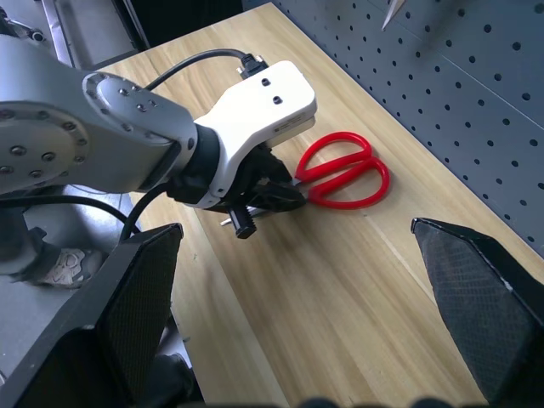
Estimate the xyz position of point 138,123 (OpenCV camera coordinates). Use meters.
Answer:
(-0.070, -0.044, 0.179)

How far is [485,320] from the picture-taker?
0.231 feet

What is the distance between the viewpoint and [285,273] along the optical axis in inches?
11.72

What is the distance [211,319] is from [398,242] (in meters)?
0.177

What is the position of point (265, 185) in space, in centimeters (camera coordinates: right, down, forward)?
(-0.2, -1.5, 25.9)

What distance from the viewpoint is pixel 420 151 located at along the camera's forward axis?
1.135 feet

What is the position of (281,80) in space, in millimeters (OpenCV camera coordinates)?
(9, -85, 229)

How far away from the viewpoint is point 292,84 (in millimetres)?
226

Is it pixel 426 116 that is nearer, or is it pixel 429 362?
pixel 429 362

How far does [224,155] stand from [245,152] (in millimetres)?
14

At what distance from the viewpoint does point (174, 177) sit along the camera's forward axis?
21.8 centimetres

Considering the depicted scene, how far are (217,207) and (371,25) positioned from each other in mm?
251

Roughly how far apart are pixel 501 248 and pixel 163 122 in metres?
0.174

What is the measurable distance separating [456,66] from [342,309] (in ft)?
0.719

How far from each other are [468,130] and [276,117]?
183mm

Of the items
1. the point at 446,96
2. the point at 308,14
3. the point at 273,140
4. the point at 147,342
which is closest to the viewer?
the point at 147,342

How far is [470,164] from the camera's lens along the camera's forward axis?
30.4cm

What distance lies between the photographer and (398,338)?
0.851ft

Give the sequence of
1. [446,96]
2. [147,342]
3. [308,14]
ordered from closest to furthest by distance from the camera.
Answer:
[147,342]
[446,96]
[308,14]

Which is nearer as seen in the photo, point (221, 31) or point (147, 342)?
point (147, 342)

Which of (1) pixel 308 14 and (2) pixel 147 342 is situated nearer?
(2) pixel 147 342

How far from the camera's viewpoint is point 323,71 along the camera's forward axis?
42.2 cm

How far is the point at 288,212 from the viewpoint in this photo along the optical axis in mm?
327
